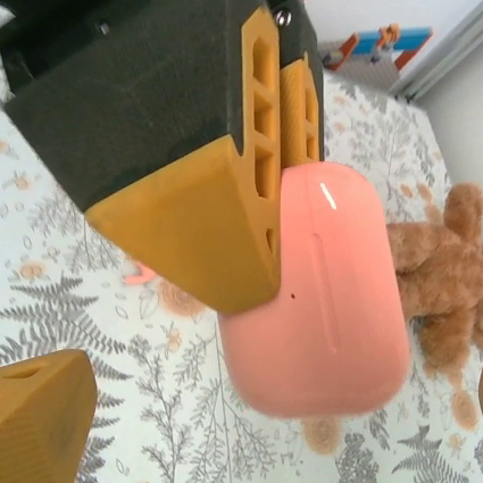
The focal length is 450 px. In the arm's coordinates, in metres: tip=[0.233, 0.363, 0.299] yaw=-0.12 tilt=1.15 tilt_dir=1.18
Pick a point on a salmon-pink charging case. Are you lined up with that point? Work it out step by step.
Salmon-pink charging case: pixel (321, 351)
Going straight down, the gripper lands at: (271, 380)
Error right in the picture ≈ 0.006 m
Error up in the picture ≈ 0.005 m
Picture right, in the arm's axes = (cos(yaw), sin(yaw)) = (cos(-0.12), sin(-0.12)) = (0.993, -0.120)
Picture up, in the arm's axes = (-sin(yaw), cos(yaw)) = (0.120, 0.993)
Move = error right × picture right + error up × picture up = 0.006 × (0.993, -0.120) + 0.005 × (0.120, 0.993) = (0.007, 0.004) m
Goal = tip + move = (0.233, 0.363) + (0.007, 0.004) = (0.240, 0.367) m
Length of the move = √(0.007² + 0.004²) = 0.008 m
Lined up (within 0.02 m)? 0.008 < 0.02, so yes
